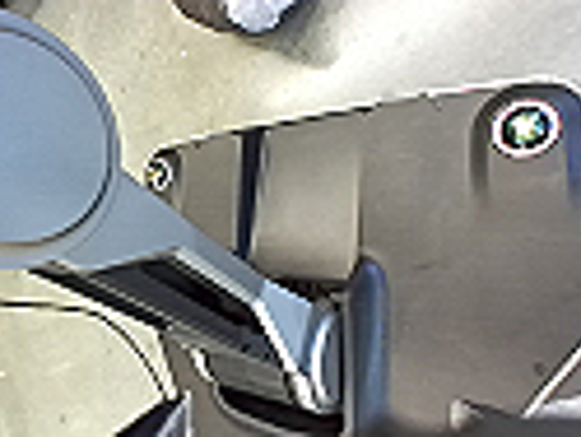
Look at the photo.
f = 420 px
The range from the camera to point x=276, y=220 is 629 millimetres.
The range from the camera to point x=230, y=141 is 653 millimetres.
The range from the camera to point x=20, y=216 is 194 millimetres.
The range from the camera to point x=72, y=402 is 1472 millimetres.
